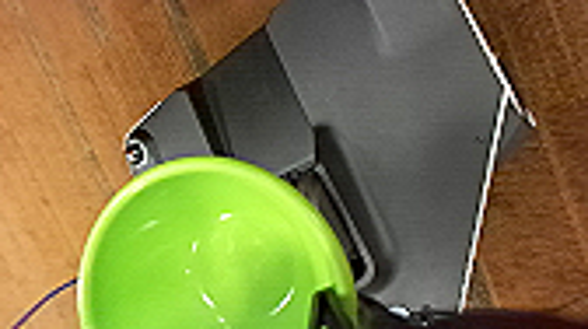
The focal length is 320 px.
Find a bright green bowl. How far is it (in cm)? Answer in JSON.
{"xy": [211, 253], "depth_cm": 16.0}
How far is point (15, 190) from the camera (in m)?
1.441
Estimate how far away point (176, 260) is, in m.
0.157
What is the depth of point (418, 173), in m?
0.389
